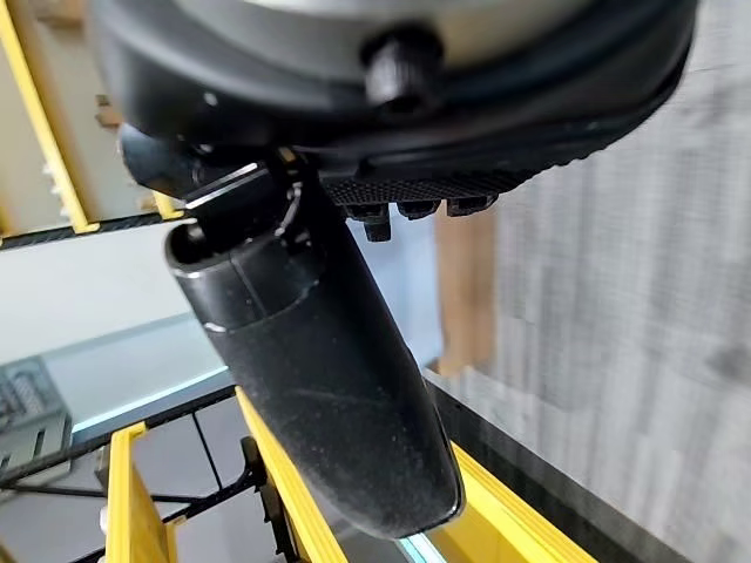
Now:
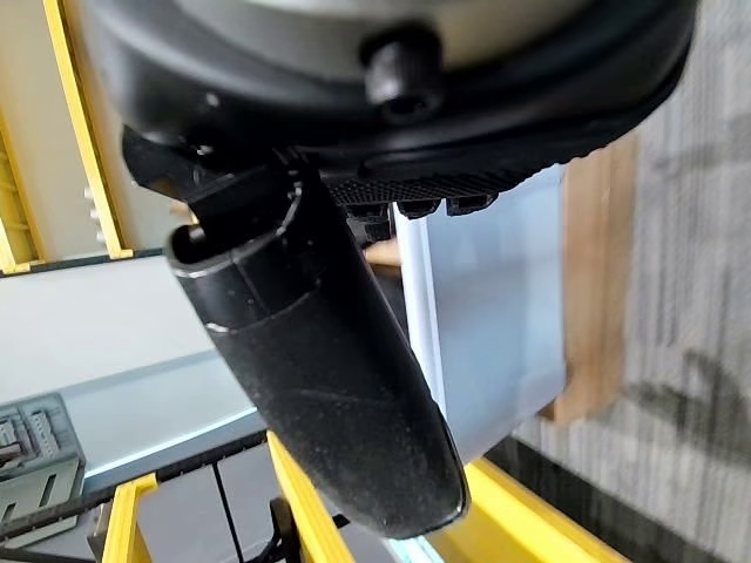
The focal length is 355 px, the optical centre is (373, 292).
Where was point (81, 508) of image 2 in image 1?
[84, 449]
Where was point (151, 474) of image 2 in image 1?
[140, 422]
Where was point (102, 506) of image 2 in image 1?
[101, 448]
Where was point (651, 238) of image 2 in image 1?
[507, 245]
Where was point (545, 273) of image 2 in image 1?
[421, 275]
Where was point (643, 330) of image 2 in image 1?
[505, 307]
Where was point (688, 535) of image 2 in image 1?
[534, 447]
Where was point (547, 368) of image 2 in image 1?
[425, 337]
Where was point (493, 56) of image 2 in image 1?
on the gripper
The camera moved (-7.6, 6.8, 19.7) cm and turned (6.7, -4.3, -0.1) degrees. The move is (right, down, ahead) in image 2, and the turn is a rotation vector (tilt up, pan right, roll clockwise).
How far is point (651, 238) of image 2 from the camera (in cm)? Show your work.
Match in image 1: (507, 245)
Lens distortion: small
Corrected for the turn = (507, 245) rotated by (-6.7, 4.3, 0.1) degrees = (537, 286)
Disparity in x = 537 − 651 = -114 px
Pixels from centre = 537 − 373 = 164 px
Depth = (focal length × move right − pixels from centre × move ahead) ÷ disparity = (355 × (-7.6) − 164 × 19.7) ÷ (-114) = (-2698 − 3230.8) ÷ (-114) = -5928.8 ÷ (-114) = 52.0 cm
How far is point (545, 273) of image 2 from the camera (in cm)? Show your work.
Match in image 1: (421, 275)
Lens distortion: small
Corrected for the turn = (421, 275) rotated by (-6.7, 4.3, 0.1) degrees = (449, 317)
Disparity in x = 449 − 545 = -96 px
Pixels from centre = 449 − 373 = 76 px
Depth = (focal length × move right − pixels from centre × move ahead) ÷ disparity = (355 × (-7.6) − 76 × 19.7) ÷ (-96) = (-2698 − 1497.2) ÷ (-96) = -4195.2 ÷ (-96) = 43.7 cm
